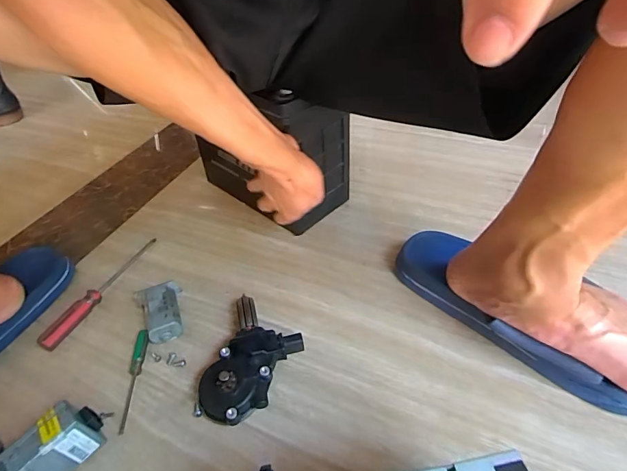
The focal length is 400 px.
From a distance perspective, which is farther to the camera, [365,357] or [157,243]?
[157,243]

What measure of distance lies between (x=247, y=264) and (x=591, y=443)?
0.41m

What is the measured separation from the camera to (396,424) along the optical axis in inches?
15.12

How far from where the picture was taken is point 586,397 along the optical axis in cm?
38.5

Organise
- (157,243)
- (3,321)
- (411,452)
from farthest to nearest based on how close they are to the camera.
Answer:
(157,243), (3,321), (411,452)

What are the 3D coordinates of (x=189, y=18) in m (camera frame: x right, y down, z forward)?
(-0.101, -0.177, 0.322)

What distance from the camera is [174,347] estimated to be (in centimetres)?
45.1

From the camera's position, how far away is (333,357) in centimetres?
43.8

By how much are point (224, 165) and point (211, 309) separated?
0.24 meters

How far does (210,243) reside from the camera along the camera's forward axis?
59.5 cm

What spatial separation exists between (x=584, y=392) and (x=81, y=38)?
1.642ft

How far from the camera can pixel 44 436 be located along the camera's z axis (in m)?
0.33

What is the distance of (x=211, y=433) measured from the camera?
38.4 cm

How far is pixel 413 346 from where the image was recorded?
44.4cm

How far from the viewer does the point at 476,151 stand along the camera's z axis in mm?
712

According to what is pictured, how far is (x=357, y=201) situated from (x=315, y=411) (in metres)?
0.35

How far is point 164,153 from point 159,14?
1.719 feet

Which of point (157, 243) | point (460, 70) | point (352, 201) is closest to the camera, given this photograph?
point (460, 70)

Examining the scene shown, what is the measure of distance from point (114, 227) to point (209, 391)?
0.35m

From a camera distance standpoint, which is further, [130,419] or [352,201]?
[352,201]

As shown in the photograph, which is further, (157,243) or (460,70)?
(157,243)

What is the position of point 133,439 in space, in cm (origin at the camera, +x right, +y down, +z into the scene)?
(-17.1, 19.4, 37.8)

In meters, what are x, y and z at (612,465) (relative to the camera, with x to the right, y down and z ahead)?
(0.248, 0.190, 0.346)
